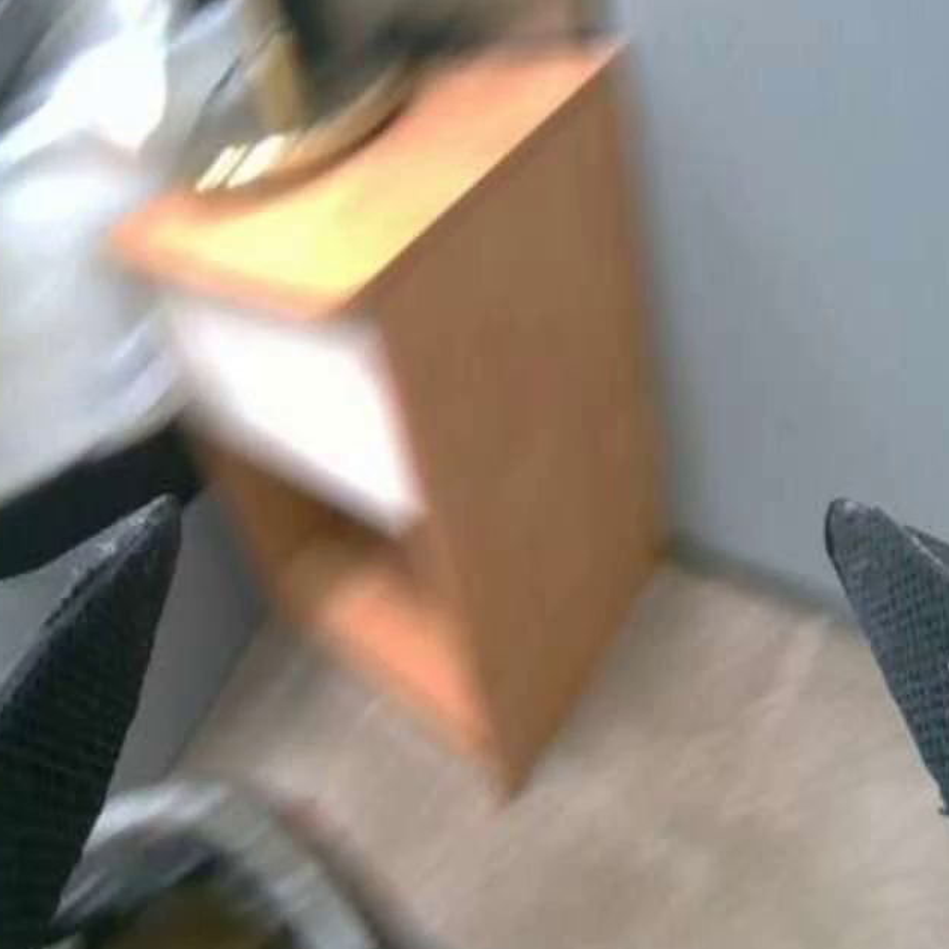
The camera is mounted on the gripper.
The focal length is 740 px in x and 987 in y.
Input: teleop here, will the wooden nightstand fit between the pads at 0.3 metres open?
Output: no
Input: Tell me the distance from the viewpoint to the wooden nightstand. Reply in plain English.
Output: Around 0.506 metres.
